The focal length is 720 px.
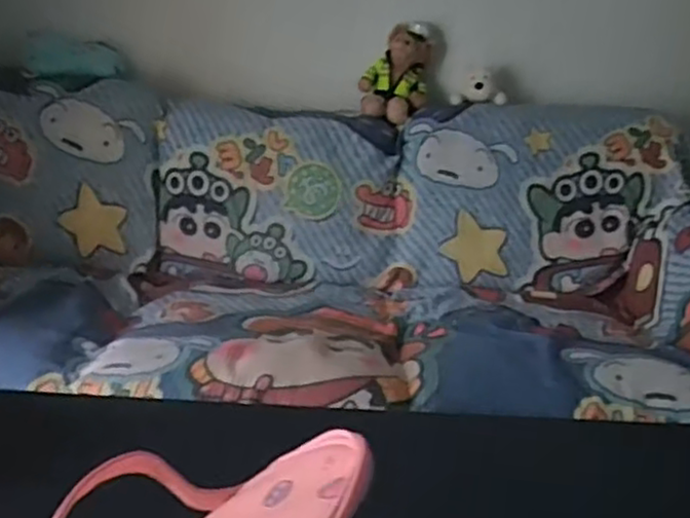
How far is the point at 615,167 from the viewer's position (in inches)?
65.52

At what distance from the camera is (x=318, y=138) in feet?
5.504

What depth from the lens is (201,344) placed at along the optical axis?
131.7 centimetres

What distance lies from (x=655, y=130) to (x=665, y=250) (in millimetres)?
294

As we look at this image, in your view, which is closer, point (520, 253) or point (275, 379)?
point (275, 379)

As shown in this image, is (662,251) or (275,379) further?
(662,251)

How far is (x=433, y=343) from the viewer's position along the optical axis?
1464mm

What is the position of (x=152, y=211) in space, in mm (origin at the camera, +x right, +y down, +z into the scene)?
(-456, -113, 1712)

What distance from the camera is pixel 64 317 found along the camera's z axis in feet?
4.695

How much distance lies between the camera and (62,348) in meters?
1.337

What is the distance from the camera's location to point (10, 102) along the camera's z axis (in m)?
1.676

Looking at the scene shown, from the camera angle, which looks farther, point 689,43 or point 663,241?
point 689,43

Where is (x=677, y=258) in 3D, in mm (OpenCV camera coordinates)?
(704, -1, 1533)

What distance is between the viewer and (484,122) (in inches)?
67.15

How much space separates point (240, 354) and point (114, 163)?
646 mm

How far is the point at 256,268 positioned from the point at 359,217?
273mm

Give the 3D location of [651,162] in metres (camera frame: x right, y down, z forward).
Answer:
(0.703, -0.220, 1.659)

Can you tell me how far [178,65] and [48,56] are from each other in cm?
34.9

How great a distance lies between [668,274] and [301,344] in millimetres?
801

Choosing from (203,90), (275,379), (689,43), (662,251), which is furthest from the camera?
(203,90)

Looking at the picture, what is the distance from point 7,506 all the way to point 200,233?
1080 mm

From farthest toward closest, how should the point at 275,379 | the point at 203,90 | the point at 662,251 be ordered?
the point at 203,90 → the point at 662,251 → the point at 275,379

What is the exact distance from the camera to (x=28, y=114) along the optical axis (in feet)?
5.475
